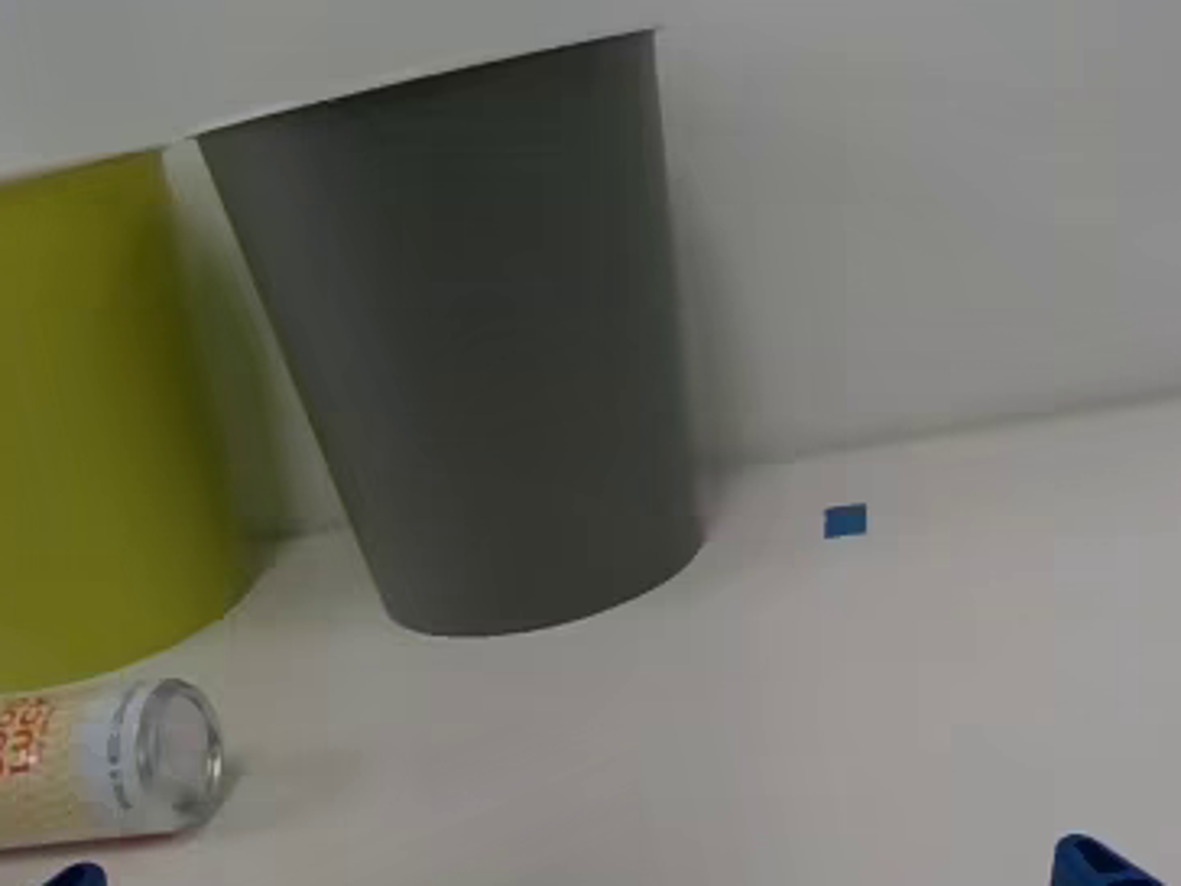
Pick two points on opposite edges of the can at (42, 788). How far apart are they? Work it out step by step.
Physical size ~ 5.4 cm
Edges: (27, 696), (53, 850)
Apparent size = sqrt((53 - 27)**2 + (850 - 696)**2) = 156 px
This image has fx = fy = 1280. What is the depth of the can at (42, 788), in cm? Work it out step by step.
Depth = focal length * physical size / apparent size = 1280 * 5.4 / 156 = 44.3 cm
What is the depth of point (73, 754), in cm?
42.2
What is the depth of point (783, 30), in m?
0.608
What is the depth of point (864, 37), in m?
0.604
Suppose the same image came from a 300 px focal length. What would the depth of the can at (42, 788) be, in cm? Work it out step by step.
Depth = focal length * physical size / apparent size = 300 * 5.4 / 156 = 10.4 cm
